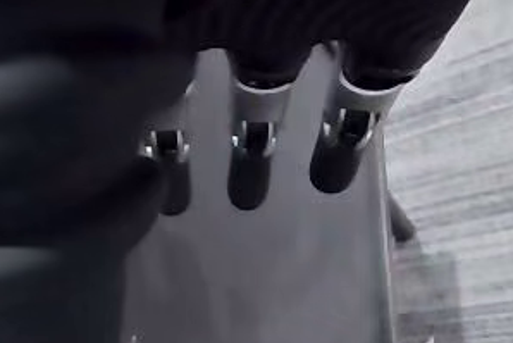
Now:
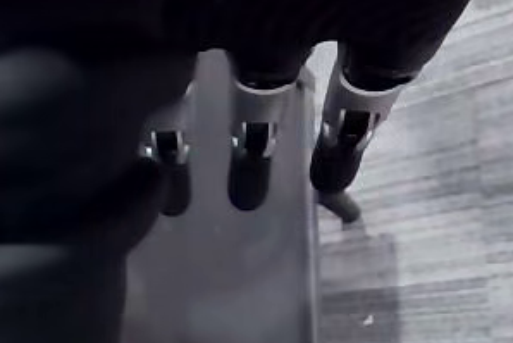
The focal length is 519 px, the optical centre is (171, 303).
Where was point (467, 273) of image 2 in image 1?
out of view
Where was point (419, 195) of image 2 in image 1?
[480, 212]
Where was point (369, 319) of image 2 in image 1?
[429, 342]
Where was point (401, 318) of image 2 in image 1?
[466, 340]
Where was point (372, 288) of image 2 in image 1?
[431, 309]
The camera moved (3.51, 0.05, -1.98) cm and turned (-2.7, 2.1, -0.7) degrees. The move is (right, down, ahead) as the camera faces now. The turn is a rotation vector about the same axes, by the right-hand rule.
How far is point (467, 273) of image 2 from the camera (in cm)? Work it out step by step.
In image 1: out of view, so can't triangulate
Estimated depth ≈ 57.2 cm
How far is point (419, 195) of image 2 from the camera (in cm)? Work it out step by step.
In image 1: (480, 212)
Lens distortion: small
Corrected for the turn = (480, 212) rotated by (2.7, -2.1, 0.7) degrees = (459, 192)
Parallax in x = 459 − 419 = 40 px
Pixels from centre = 459 − 171 = 288 px
Depth = (focal length × move right − pixels from centre × move ahead) ÷ parallax = (519 × 3.51 − 288 × (-1.98)) ÷ 40 = (1821.69 − (-570.24)) ÷ 40 = 2391.93 ÷ 40 = 59.8 cm
